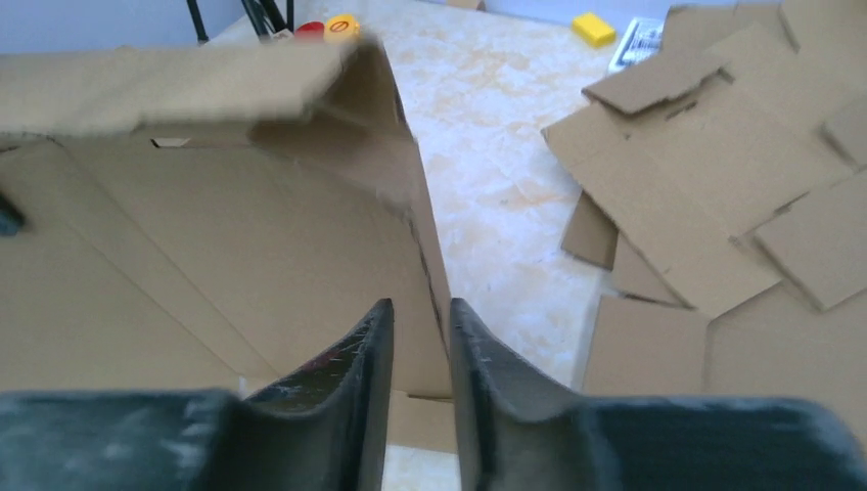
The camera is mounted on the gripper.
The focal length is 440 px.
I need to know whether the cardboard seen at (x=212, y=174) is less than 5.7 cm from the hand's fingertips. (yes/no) No.
